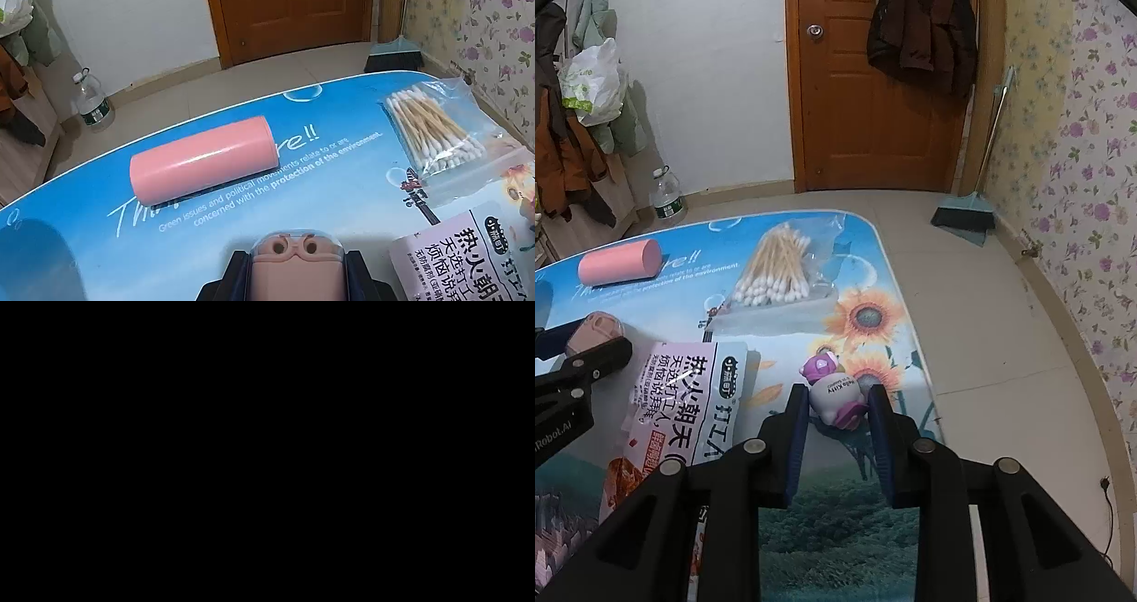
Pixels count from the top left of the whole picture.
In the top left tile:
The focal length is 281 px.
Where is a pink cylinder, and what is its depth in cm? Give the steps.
Location: (202, 160)
Endpoints: (194, 134), (211, 189)
Size in the image = sqrt((211 - 194)^2 + (189 - 134)^2) = 58 px
Actual size: about 3.3 cm
Depth = focal length * actual size / size in the image = 281 * 3.3 / 58 = 16.0 cm
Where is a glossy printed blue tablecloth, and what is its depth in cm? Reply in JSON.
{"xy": [69, 241], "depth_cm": 14.4}
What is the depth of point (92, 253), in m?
0.139
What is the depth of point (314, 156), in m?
0.178
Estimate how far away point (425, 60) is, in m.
1.222
